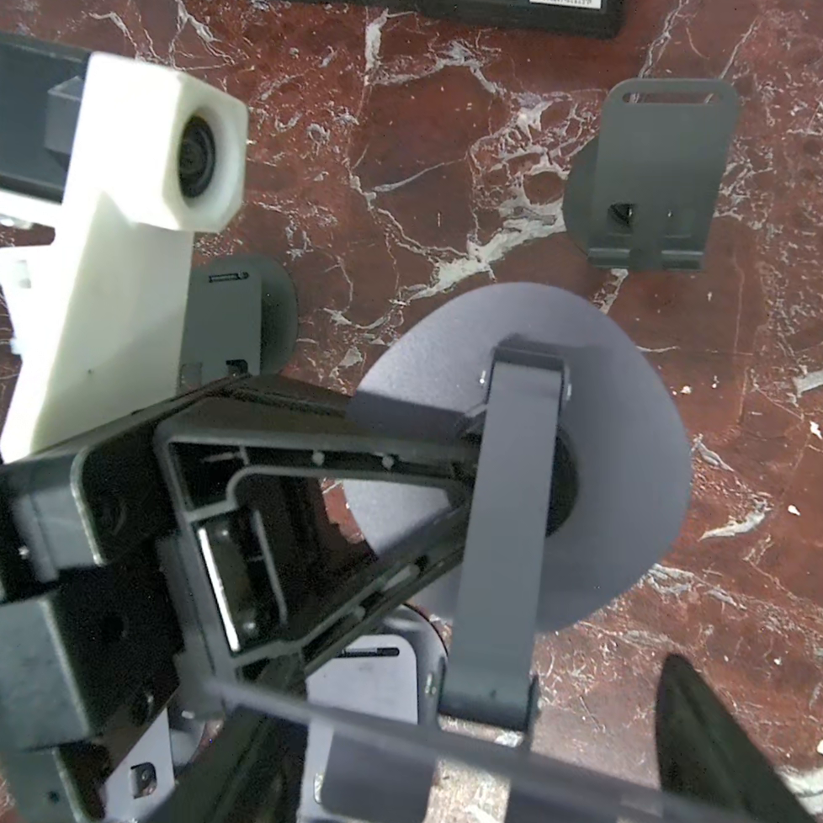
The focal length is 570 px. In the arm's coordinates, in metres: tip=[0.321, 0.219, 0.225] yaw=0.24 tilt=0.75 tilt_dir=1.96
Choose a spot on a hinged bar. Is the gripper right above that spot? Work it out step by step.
Hinged bar: at (507, 528)
Going straight down, the gripper lands at: (486, 672)
Error right in the image ≈ 0.004 m
Error up in the image ≈ 0.023 m
Image right, in the arm's axes = (cos(yaw), sin(yaw)) = (cos(0.24), sin(0.24)) = (0.971, 0.238)
Image up, in the arm's axes = (-sin(yaw), cos(yaw)) = (-0.238, 0.971)
Move = error right · image right + error up · image up = 0.004 · (0.971, 0.238) + 0.023 · (-0.238, 0.971) = (-0.002, 0.023) m
Goal = tip + move = (0.321, 0.219) + (-0.002, 0.023) = (0.319, 0.242) m
Length of the move = √((-0.002)² + 0.023²) = 0.023 m
Lined up (within 0.02 m)? 0.023 ≥ 0.02, so no
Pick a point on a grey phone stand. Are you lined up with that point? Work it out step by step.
Grey phone stand: at (628, 431)
Going straight down, the gripper lands at: (486, 672)
Error right in the image ≈ 0.031 m
Error up in the image ≈ 0.045 m
Image right, in the arm's axes = (cos(yaw), sin(yaw)) = (cos(0.24), sin(0.24)) = (0.971, 0.238)
Image up, in the arm's axes = (-sin(yaw), cos(yaw)) = (-0.238, 0.971)
Move = error right · image right + error up · image up = 0.031 · (0.971, 0.238) + 0.045 · (-0.238, 0.971) = (0.019, 0.051) m
Goal = tip + move = (0.321, 0.219) + (0.019, 0.051) = (0.340, 0.270) m
Length of the move = √(0.019² + 0.051²) = 0.054 m
Lined up (within 0.02 m)? 0.054 ≥ 0.02, so no
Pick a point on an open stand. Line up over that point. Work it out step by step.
Open stand: at (650, 177)
Going straight down, the gripper lands at: (486, 672)
Error right in the image ≈ 0.061 m
Error up in the image ≈ 0.175 m
Image right, in the arm's axes = (cos(yaw), sin(yaw)) = (cos(0.24), sin(0.24)) = (0.971, 0.238)
Image up, in the arm's axes = (-sin(yaw), cos(yaw)) = (-0.238, 0.971)
Move = error right · image right + error up · image up = 0.061 · (0.971, 0.238) + 0.175 · (-0.238, 0.971) = (0.018, 0.184) m
Goal = tip + move = (0.321, 0.219) + (0.018, 0.184) = (0.339, 0.403) m
Length of the move = √(0.018² + 0.184²) = 0.185 m
Lined up already (within 0.02 m)? 0.185 ≥ 0.02, so no
